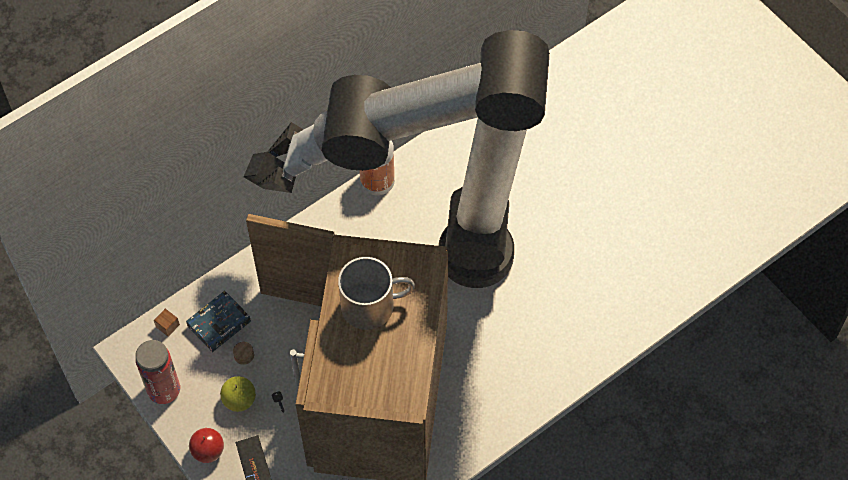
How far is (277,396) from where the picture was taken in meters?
2.992

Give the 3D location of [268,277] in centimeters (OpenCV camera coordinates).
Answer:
(-28.3, 6.8, 302.5)

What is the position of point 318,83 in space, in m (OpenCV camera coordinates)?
(-0.226, -0.335, 3.552)

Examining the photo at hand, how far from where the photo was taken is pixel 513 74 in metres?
2.556

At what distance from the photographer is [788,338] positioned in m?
3.999

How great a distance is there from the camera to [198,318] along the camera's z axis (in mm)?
3044

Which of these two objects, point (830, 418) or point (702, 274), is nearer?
point (702, 274)

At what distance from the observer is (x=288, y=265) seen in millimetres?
2963

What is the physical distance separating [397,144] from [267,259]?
108.9cm

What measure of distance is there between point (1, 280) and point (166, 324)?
1.200 meters

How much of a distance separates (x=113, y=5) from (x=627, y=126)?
178.5cm

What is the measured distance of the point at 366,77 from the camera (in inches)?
107.13

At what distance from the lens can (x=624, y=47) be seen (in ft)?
11.027

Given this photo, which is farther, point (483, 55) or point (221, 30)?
point (221, 30)

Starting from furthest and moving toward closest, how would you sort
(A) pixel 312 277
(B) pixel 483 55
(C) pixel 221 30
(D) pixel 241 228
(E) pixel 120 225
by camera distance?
(D) pixel 241 228
(E) pixel 120 225
(C) pixel 221 30
(A) pixel 312 277
(B) pixel 483 55

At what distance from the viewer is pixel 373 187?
317.1 centimetres

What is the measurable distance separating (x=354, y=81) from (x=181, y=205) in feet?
3.122
